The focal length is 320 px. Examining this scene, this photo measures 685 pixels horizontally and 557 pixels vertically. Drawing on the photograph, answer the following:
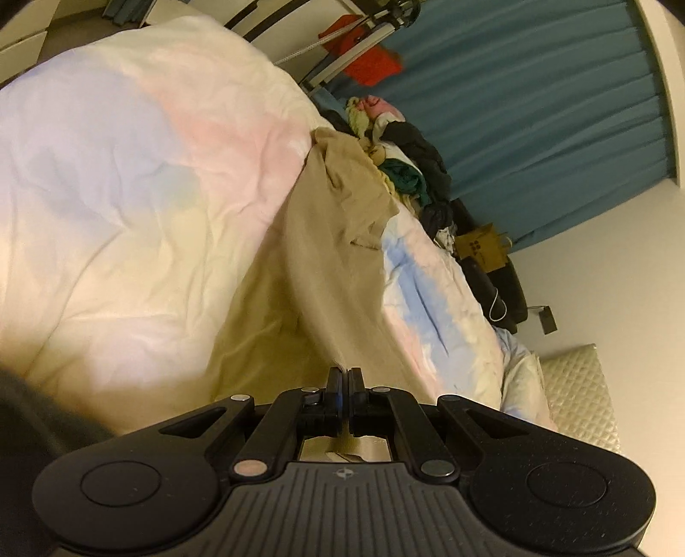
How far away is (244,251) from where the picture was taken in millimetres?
353

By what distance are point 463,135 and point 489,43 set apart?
58.5 centimetres

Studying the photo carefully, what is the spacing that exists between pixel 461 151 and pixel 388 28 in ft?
3.264

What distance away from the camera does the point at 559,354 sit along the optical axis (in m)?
1.590

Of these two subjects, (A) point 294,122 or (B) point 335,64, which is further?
(B) point 335,64

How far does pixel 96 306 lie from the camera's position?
199 mm

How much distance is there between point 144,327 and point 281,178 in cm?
30.7

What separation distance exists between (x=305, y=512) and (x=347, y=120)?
1.547 meters

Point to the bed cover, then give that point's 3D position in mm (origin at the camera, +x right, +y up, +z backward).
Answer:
(128, 193), at (-212, 103, -246)

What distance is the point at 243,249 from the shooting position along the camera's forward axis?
353 millimetres

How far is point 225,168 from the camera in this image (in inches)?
14.41

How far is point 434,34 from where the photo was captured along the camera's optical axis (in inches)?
44.96

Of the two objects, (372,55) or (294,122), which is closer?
(294,122)

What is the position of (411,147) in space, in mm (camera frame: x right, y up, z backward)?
(285, 668, -1281)

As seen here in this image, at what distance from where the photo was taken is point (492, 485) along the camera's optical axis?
5.2 cm

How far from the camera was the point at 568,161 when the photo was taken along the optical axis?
153.7 centimetres

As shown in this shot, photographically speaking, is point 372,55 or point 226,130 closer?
point 226,130

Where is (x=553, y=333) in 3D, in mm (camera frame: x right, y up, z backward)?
(1276, -213, -1678)

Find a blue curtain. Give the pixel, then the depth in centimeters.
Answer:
(535, 107), 134.0 centimeters
